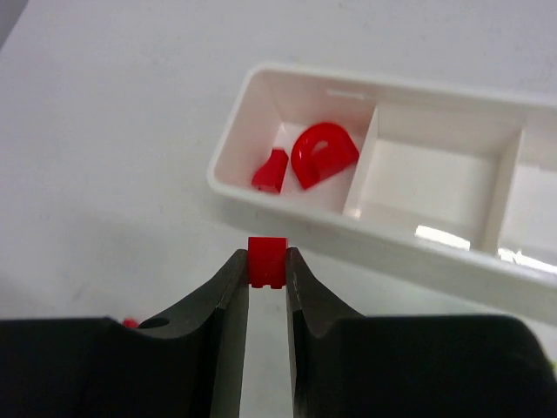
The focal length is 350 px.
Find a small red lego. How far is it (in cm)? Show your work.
Location: (265, 250)
Edges: (268, 237), (268, 284)
Size in pixels = 284 − 237 = 47 px
Actual size ≈ 2.0 cm
Distance from the camera = focal length × actual size ÷ size in pixels = 350 × 2.0 ÷ 47 = 14.9 cm
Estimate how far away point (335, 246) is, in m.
0.251
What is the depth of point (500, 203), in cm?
20.1
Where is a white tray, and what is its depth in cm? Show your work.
Location: (455, 170)
Edges: (377, 263), (432, 84)
Size in pixels = √((432 − 377)² + (263 − 84)²) = 187 px
Actual size ≈ 12.0 cm
Distance from the camera = focal length × actual size ÷ size in pixels = 350 × 12.0 ÷ 187 = 22.5 cm
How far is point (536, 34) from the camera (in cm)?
25.3
